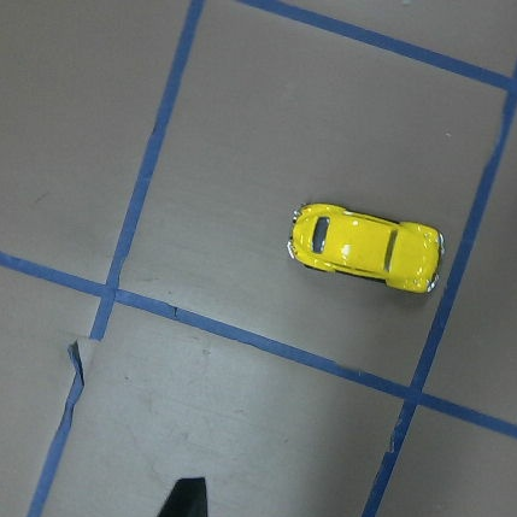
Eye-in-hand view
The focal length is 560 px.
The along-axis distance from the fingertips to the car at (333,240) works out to 0.232 meters.
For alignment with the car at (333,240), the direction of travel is left.
